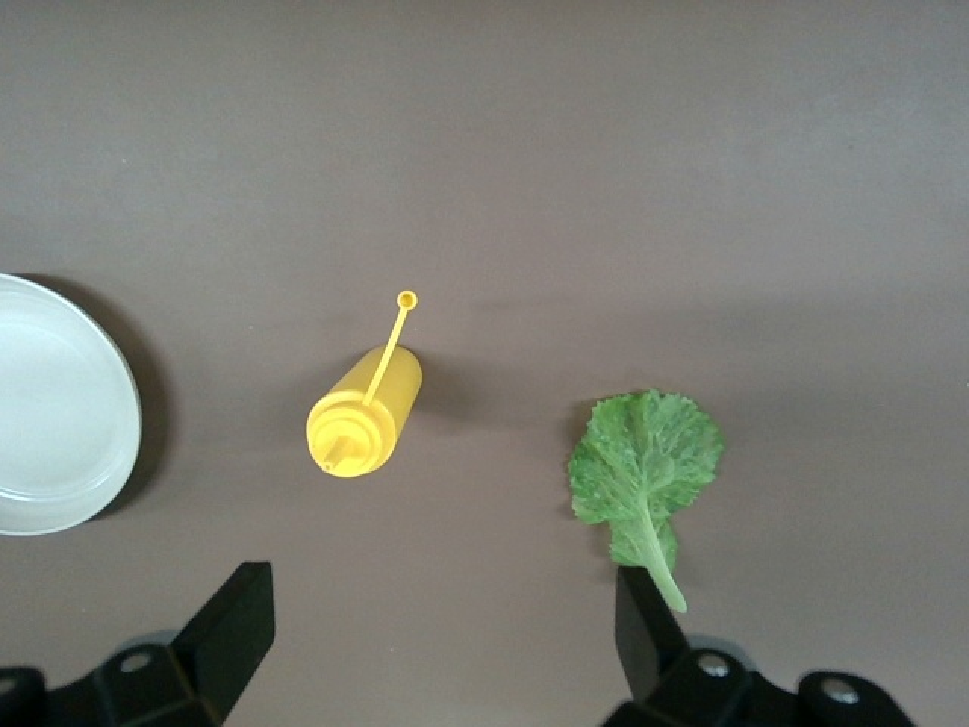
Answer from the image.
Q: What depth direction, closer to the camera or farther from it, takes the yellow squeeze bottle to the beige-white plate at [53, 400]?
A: farther
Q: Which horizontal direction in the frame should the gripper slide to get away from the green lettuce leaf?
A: left
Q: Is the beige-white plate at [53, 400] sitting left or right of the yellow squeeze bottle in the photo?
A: left
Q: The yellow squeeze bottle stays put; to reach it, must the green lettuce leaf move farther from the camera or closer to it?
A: closer
